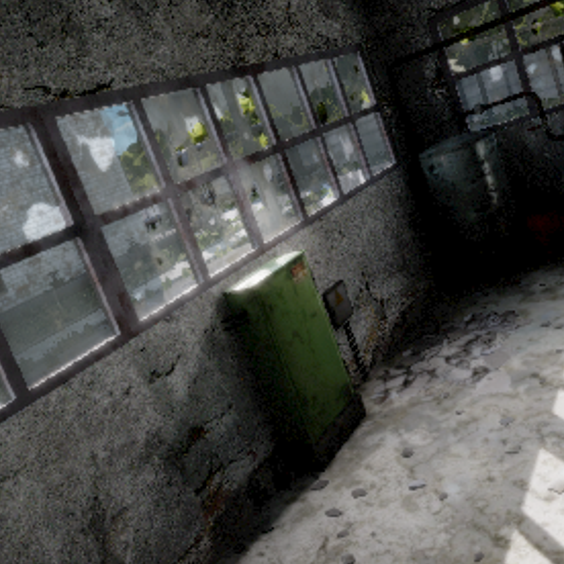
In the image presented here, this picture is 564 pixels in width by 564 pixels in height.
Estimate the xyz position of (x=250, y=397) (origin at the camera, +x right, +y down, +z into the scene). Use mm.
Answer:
(-407, 1403, 8034)

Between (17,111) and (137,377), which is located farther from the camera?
(137,377)

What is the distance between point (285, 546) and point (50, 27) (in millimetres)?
5886

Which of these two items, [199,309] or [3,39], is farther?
[199,309]

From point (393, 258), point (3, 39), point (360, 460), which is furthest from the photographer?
point (393, 258)

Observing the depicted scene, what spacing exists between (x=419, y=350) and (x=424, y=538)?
4.65 meters

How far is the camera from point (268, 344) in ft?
25.8

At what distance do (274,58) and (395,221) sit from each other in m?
4.03

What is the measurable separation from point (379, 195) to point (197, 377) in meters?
6.01

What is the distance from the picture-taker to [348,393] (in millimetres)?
9000

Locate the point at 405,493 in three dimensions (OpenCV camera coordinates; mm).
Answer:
(1304, 2254, 7132)

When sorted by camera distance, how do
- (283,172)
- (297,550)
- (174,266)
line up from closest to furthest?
(297,550) < (283,172) < (174,266)

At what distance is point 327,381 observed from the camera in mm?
8645

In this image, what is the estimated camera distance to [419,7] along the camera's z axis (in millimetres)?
12779

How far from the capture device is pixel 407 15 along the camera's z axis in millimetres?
12945

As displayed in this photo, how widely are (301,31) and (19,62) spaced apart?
228 inches

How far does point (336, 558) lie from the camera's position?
650 centimetres

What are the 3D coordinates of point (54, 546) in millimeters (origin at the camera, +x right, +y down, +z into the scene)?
(-1959, 2254, 5575)

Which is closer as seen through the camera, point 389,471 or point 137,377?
point 137,377

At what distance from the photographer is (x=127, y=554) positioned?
6.18 metres

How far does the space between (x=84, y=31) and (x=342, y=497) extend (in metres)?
5.85

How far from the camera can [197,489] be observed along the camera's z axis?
705 cm

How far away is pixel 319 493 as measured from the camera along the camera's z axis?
304 inches
